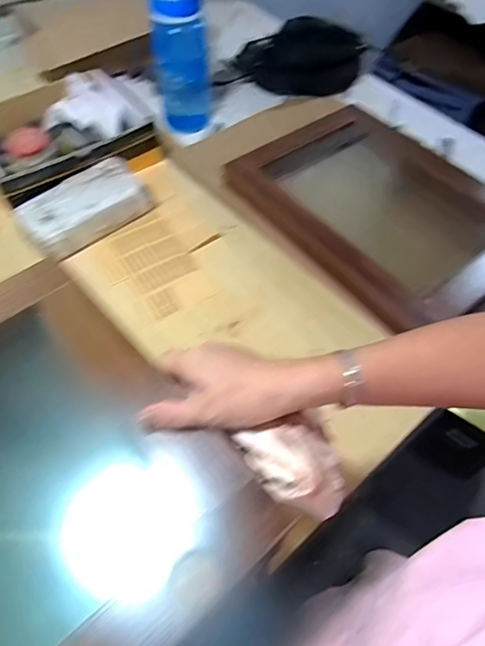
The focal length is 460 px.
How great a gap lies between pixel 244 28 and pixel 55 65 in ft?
2.393

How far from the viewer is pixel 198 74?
94.6 centimetres

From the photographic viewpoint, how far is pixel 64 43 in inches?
40.40

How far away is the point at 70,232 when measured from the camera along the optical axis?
74.4 centimetres

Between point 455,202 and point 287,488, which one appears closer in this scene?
point 287,488

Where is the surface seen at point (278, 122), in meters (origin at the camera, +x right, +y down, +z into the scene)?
(0.079, -0.443, 1.021)

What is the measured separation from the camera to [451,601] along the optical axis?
0.890ft

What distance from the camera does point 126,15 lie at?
102.0 cm

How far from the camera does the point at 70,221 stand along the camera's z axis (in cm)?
75.1

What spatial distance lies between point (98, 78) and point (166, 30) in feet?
0.562

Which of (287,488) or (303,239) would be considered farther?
(303,239)

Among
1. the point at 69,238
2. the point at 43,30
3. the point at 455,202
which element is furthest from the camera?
the point at 43,30

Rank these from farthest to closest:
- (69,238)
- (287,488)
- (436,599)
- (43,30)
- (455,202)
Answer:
(43,30) > (455,202) > (69,238) > (287,488) > (436,599)

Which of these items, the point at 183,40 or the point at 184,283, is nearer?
the point at 184,283

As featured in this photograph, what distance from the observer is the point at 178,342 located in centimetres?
69.7

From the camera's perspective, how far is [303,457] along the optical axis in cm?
34.4

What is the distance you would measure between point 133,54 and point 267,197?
58.1 cm

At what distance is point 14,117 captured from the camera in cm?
87.9

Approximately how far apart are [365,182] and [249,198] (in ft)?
0.820

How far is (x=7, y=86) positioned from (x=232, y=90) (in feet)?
1.756

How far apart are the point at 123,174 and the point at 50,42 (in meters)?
0.492

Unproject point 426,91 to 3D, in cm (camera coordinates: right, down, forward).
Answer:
(68.7, -86.6, 173.3)

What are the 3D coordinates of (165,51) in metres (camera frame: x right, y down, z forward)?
(-0.151, -0.536, 0.911)
